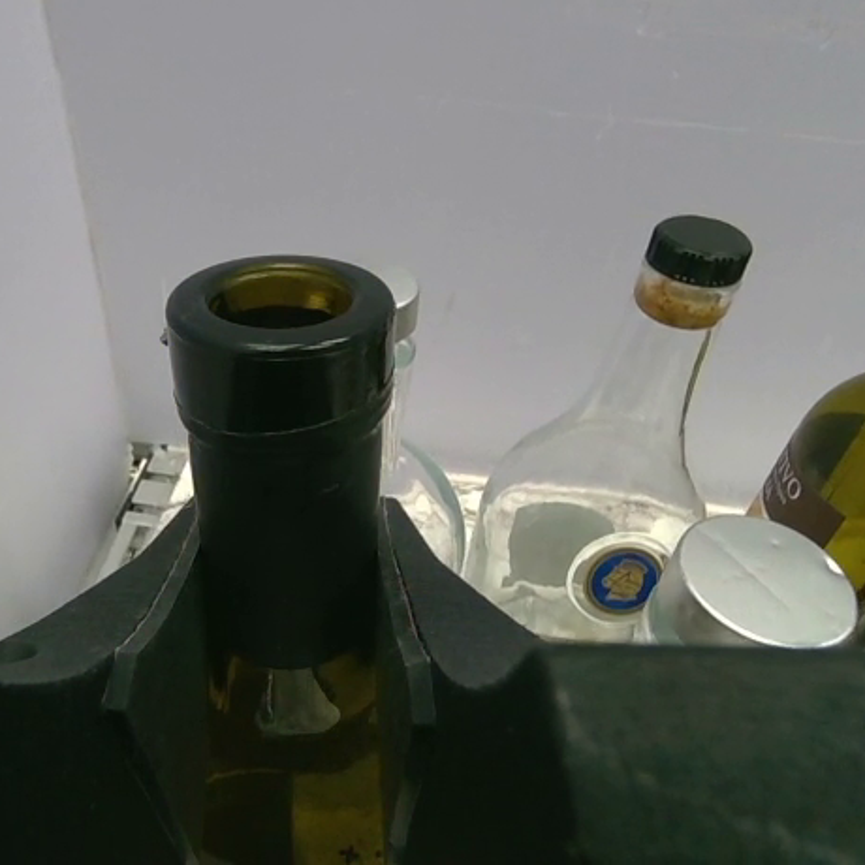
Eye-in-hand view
Is it wrong to say the wine bottle at [277, 339] isn't to the left of the silver cap at [745, 581]?
yes

For the longest reach from an image edge to the dark cap at [704, 252], should the arm enter from the left or right edge?
left

To make 'the silver cap at [745, 581] is ___ the camera than the dark cap at [704, 252]' true, which would you put in the blank, closer to or farther from?
closer to

Sweeping your eyes across this photo in one direction, from which side, left or right, should you start so that the wine bottle at [277, 339] is seen before the dark cap at [704, 252]?
left

If the rule is 'grab the wine bottle at [277, 339] unless it is closer to the camera than the dark cap at [704, 252]', should the wine bottle at [277, 339] be grabbed?
no

If you index the photo as a matrix with rows counted from the top, does the dark cap at [704, 252] sit in an earlier row than the silver cap at [745, 581]?
yes

